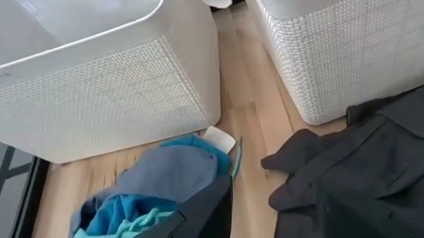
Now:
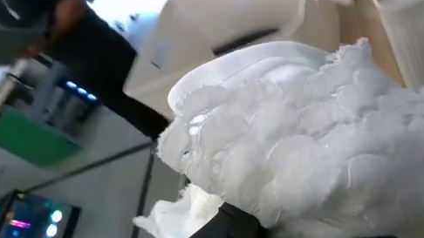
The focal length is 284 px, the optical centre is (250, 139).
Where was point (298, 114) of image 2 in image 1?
moved
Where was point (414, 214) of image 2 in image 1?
moved
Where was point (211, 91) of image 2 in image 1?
moved
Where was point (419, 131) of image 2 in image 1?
moved
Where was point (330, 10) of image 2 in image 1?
[204, 13]
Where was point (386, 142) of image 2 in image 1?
moved
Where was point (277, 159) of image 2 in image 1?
moved
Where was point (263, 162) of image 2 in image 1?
moved
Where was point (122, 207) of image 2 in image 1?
out of view
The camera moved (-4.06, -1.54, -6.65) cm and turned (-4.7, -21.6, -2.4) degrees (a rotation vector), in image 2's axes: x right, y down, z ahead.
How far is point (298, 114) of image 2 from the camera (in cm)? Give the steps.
In image 1: it moved, so can't triangulate
Estimated depth ≈ 7.6 cm
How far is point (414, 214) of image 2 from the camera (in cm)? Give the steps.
In image 1: it moved, so can't triangulate
Estimated depth ≈ 7.0 cm
